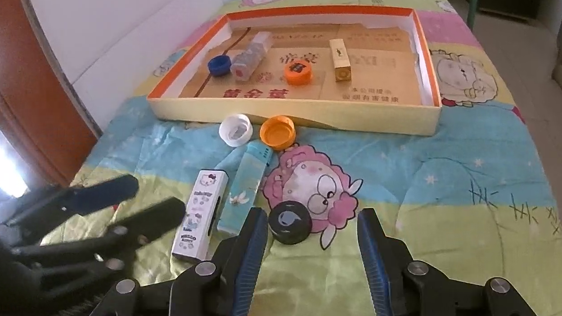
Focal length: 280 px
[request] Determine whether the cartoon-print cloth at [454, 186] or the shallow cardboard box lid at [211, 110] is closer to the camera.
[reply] the cartoon-print cloth
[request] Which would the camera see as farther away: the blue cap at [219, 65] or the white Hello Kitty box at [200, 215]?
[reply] the blue cap
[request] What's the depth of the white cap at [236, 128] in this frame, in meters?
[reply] 0.254 meters
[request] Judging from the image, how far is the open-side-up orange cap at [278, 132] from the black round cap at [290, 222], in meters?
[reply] 0.091 meters
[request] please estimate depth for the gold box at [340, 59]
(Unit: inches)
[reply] 11.4 inches
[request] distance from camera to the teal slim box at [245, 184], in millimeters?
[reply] 207 millimeters
